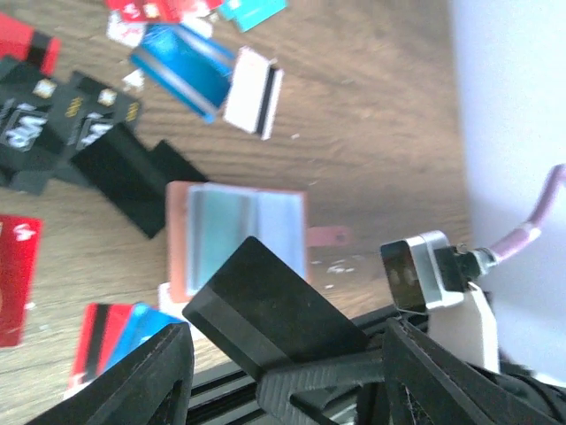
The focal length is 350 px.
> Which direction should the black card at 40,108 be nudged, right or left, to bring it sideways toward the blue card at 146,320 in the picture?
right
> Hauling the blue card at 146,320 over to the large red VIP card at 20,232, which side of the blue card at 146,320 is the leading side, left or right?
left
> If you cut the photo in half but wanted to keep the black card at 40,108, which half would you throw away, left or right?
right
